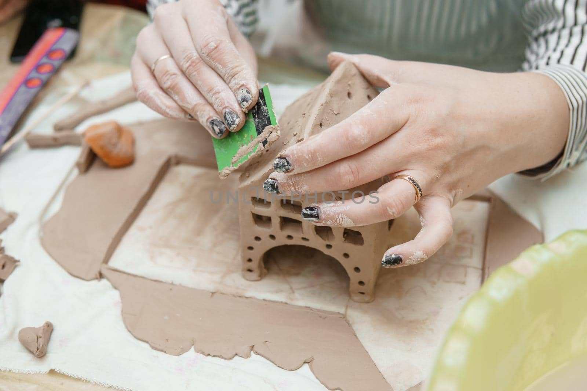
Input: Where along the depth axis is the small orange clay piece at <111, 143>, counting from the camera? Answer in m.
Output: 0.527 meters
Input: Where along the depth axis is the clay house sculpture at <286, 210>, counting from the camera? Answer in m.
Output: 0.430 meters
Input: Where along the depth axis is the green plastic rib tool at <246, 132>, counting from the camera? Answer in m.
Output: 0.422 meters
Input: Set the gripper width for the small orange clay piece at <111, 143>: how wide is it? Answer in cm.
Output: 2.7 centimeters
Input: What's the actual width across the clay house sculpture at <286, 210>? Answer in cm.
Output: 7.8 centimeters
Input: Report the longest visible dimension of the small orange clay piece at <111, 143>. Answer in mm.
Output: 38 millimeters
